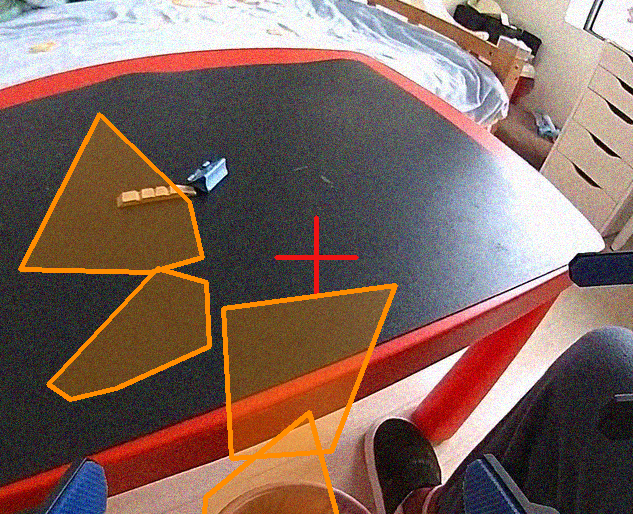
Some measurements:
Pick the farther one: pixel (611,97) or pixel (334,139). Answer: pixel (611,97)
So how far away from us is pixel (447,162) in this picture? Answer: 45.8 cm
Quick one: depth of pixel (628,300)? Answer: 125.5 cm
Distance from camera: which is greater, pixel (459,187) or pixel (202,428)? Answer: pixel (459,187)
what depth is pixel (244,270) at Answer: 28.1 cm
